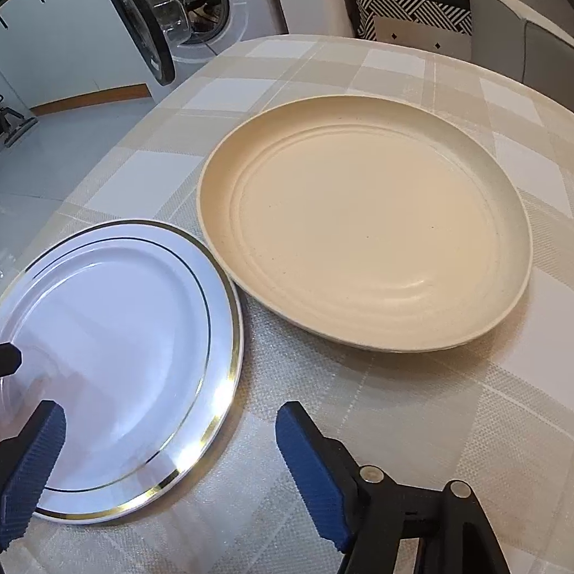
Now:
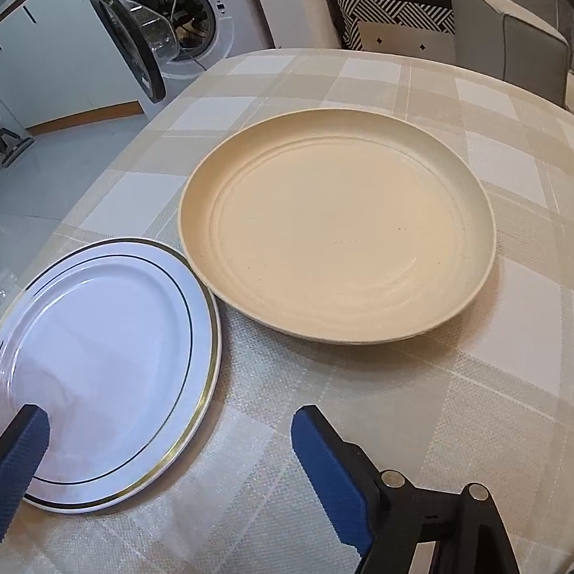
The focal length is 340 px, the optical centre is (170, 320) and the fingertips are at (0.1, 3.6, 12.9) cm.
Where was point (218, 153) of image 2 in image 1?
[239, 134]
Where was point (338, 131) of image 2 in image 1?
[366, 120]
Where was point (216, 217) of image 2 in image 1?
[236, 201]
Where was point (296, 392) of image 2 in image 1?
[324, 400]
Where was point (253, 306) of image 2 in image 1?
[278, 300]
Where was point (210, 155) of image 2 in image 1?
[230, 135]
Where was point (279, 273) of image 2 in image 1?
[305, 266]
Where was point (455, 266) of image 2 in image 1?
[490, 273]
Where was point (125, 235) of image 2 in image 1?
[134, 216]
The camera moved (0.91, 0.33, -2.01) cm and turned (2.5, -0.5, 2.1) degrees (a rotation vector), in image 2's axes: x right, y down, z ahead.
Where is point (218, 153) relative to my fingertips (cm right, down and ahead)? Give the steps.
Same point in image 1: (239, 134)
Lens distortion: too large to triangulate
Depth ≈ 22.7 cm
Right of the camera ≈ 3.6 cm
Down from the camera ≈ -12.3 cm
From the fingertips = (right, down, depth) - fingertips = (3.6, -12.3, 22.7) - (0.1, 3.6, 12.9) = (3.5, -15.9, 9.8) cm
Would the fingertips close on that exact spot? no
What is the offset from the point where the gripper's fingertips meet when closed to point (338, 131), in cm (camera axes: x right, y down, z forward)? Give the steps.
Same point in image 1: (366, 120)
Lens distortion: too large to triangulate
Depth ≈ 20.9 cm
Right of the camera ≈ 13.0 cm
Down from the camera ≈ -14.6 cm
From the fingertips = (right, down, depth) - fingertips = (13.0, -14.6, 20.9) - (0.1, 3.6, 12.9) = (12.9, -18.2, 8.0) cm
Would the fingertips close on that exact spot? no
